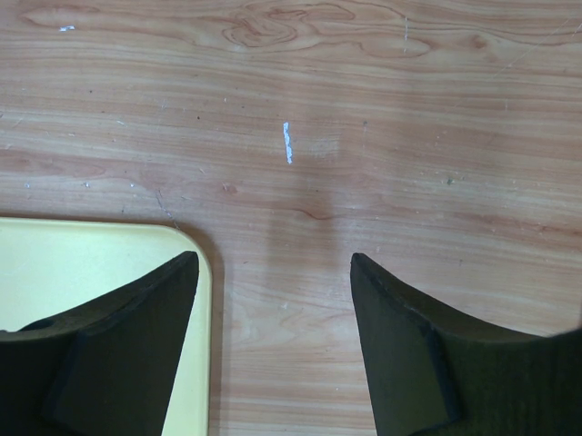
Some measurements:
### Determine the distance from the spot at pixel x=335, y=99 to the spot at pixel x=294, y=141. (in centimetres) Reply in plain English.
Straight-line distance, the spot at pixel x=335, y=99 to the spot at pixel x=294, y=141: 3.7 cm.

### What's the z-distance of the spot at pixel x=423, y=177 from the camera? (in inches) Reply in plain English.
The spot at pixel x=423, y=177 is at a depth of 9.0 in.

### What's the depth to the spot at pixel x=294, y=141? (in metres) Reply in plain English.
From the viewpoint of this photo, the spot at pixel x=294, y=141 is 0.226 m away.

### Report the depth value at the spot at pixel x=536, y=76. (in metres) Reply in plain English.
Along the camera's viewing axis, the spot at pixel x=536, y=76 is 0.224 m out.

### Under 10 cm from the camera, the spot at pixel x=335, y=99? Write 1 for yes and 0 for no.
0

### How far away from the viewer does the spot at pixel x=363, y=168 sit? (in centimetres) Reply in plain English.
The spot at pixel x=363, y=168 is at a depth of 22.8 cm.

